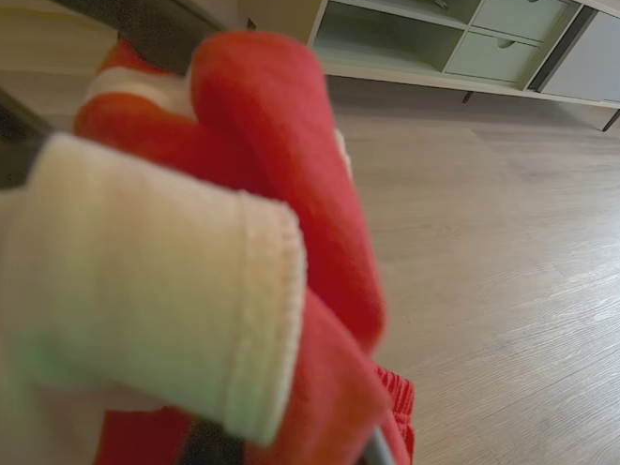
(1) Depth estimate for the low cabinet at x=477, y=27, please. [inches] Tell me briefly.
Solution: Estimated at 56.4 inches.
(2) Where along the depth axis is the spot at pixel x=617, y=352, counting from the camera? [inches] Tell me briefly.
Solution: 43.2 inches from the camera.
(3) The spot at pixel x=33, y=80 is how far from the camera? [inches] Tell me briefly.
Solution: Its depth is about 39.1 inches.
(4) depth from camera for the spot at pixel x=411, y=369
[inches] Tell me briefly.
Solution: 32.7 inches.
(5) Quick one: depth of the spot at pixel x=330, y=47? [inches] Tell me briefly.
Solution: Roughly 52.3 inches.
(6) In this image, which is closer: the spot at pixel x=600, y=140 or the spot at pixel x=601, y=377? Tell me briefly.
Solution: The spot at pixel x=601, y=377 is the nearer one.
